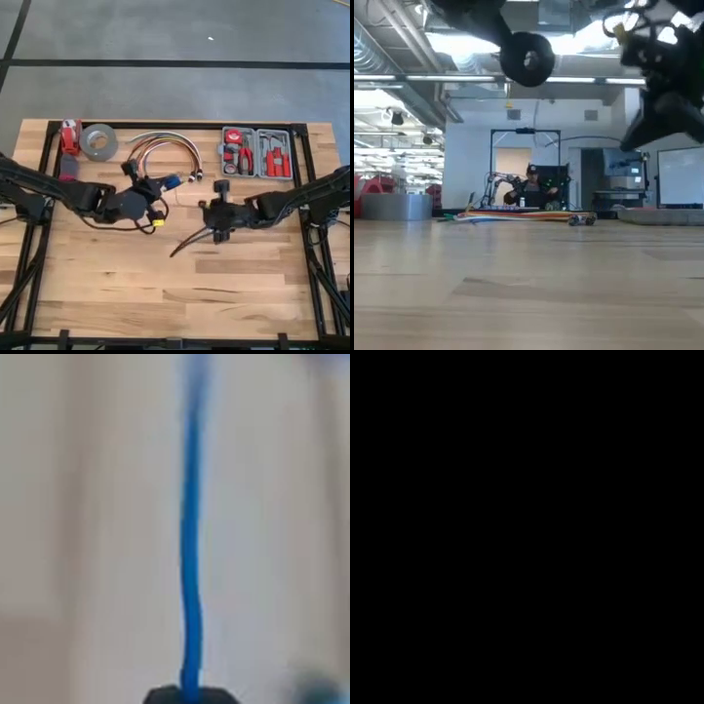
Operator: What's the z-distance of point column 160, row 514 from the camera?
Robot: Around 25.4 cm
Operator: Tell me the distance between point column 29, row 558 and point column 201, row 660.
Robot: Around 6.7 cm
Operator: What's the distance from my viewpoint to point column 29, row 602?
Robot: Around 21.5 cm
Operator: Tell which is farther away: point column 12, row 691 or point column 201, row 660.
Robot: Point column 201, row 660
Operator: Compute the depth of point column 29, row 558 in camera coordinates.
Robot: Around 21.9 cm
Operator: depth of point column 150, row 404
Robot: Around 26.7 cm
Operator: Please report the distance between the lens and point column 348, row 665.
Robot: Around 28.5 cm
Operator: distance from point column 12, row 691 to point column 29, row 602?
Robot: Around 2.6 cm
